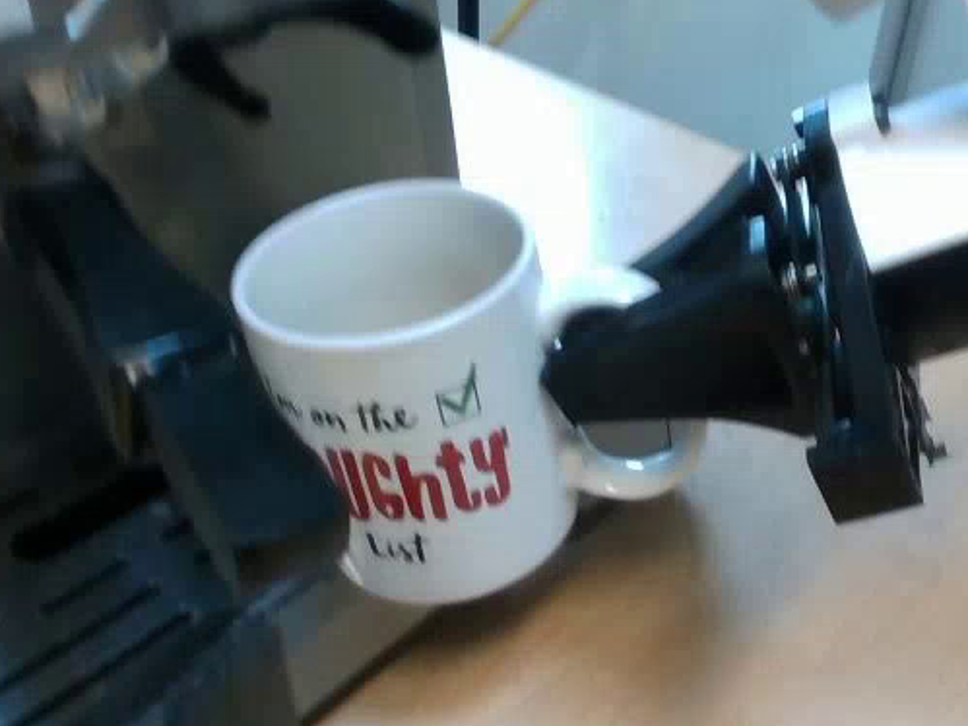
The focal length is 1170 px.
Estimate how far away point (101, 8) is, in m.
0.233
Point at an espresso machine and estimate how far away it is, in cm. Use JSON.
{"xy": [297, 103], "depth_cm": 42.5}
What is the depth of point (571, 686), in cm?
41.0
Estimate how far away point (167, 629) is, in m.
0.343
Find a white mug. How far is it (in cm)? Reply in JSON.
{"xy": [394, 385], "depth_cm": 28.6}
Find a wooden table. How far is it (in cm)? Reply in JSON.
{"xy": [753, 705], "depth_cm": 40.9}
